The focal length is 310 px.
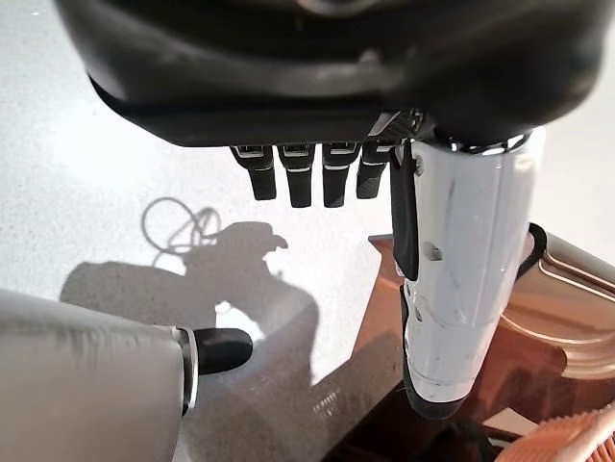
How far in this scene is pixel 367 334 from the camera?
0.52 metres

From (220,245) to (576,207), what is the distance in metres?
0.77

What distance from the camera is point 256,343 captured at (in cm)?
46.3

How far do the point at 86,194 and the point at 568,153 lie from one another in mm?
974

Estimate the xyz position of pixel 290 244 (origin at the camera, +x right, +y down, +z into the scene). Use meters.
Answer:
(-0.041, 0.031, 0.509)

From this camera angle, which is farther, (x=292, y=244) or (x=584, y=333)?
(x=292, y=244)

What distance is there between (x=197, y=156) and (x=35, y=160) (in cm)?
20.6

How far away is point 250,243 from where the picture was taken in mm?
490

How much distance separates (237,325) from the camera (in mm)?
460

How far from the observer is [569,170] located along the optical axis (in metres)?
0.72

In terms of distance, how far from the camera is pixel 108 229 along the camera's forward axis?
0.43 meters

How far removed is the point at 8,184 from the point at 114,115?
16.1 cm

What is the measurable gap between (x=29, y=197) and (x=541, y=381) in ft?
2.42

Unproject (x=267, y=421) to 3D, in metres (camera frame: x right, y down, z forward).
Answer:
(-0.069, 0.279, 0.446)

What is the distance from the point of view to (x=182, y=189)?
474mm

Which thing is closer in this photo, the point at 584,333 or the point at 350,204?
the point at 584,333

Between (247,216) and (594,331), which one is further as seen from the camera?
(247,216)

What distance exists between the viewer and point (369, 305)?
1.751 ft

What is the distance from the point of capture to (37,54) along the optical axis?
17.68 inches

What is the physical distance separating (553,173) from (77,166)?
911 millimetres

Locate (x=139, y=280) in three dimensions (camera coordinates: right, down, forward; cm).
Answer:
(-24.3, 7.5, 43.0)
